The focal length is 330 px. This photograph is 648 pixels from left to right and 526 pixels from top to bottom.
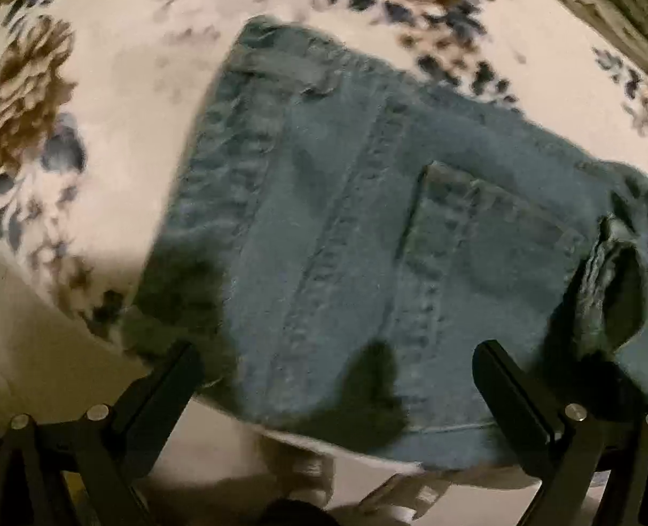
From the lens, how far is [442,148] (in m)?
0.144

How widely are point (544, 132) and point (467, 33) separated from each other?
0.270ft

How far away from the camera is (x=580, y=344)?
0.142 meters

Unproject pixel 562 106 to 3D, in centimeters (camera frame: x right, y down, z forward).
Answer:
(16.6, -10.7, 16.2)

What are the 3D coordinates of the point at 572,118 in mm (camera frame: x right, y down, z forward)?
(176, -100, 163)

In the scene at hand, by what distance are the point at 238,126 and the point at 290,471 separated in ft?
1.797

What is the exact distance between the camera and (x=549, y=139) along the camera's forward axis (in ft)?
0.507

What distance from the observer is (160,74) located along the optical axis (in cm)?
14.8

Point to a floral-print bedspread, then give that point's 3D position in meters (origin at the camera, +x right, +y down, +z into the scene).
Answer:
(131, 60), at (-0.122, -0.123, 0.146)

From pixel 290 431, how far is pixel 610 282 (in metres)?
0.196

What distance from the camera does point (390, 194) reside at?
14.3cm

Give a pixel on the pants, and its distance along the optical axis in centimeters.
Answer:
(387, 230), 14.2 centimeters

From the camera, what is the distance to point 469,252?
144 mm

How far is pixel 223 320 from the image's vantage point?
0.131 metres

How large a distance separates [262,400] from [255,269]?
2.23 inches

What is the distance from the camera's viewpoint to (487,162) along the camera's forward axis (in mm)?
145
